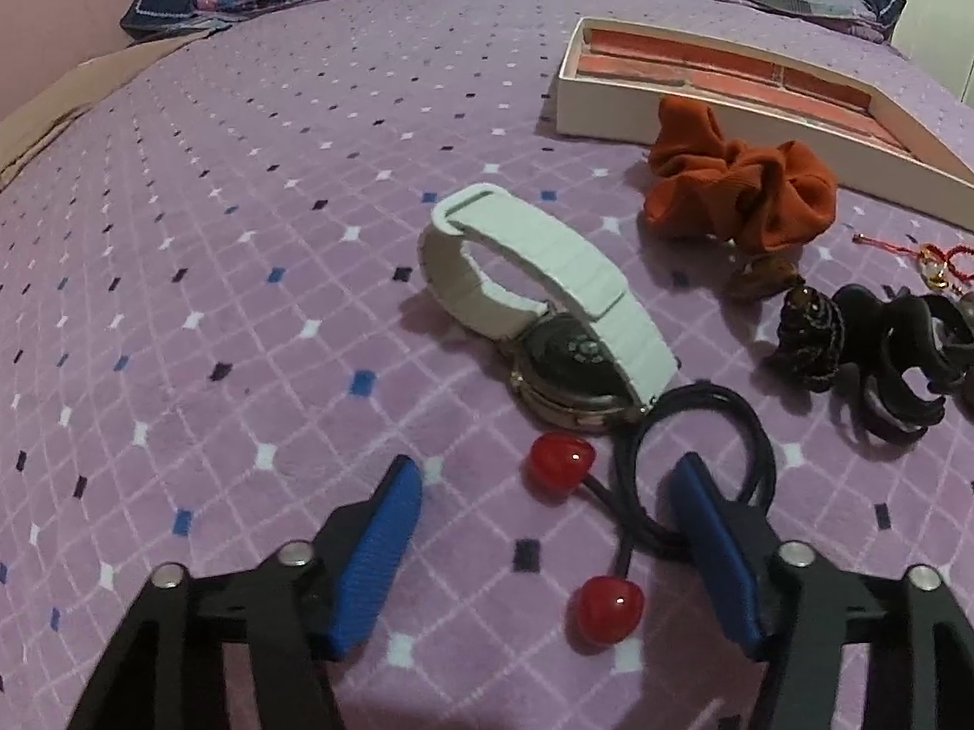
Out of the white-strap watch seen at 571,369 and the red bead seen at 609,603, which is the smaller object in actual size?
The red bead
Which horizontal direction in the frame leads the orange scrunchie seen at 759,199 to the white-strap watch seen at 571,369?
Left
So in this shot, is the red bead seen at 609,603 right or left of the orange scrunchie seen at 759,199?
Left
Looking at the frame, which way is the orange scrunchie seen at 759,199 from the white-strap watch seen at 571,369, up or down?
Up
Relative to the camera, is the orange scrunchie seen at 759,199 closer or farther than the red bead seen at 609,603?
Farther
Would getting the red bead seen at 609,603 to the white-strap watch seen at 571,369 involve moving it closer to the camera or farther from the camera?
Farther
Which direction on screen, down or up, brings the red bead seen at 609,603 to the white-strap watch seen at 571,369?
Up
